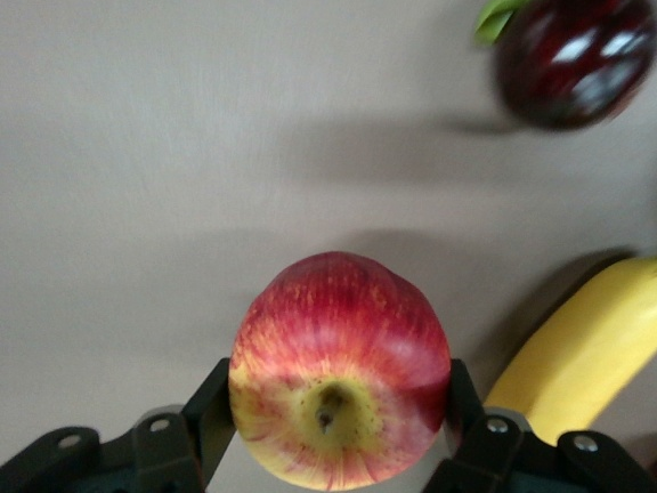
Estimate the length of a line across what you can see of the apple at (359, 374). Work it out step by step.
Actual size ≈ 6.8 cm
Edges: (231, 358), (448, 386)
Size in pixels = √((448 - 231)² + (386 - 358)²) = 219 px
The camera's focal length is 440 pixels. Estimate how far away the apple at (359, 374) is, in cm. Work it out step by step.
Depth = focal length × actual size / size in pixels = 440 × 6.8 / 219 = 13.7 cm
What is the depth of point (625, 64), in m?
0.156
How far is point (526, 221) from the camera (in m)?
0.215
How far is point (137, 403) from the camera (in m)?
0.233
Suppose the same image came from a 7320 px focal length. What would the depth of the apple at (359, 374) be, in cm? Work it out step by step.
Depth = focal length × actual size / size in pixels = 7320 × 6.8 / 219 = 227.3 cm
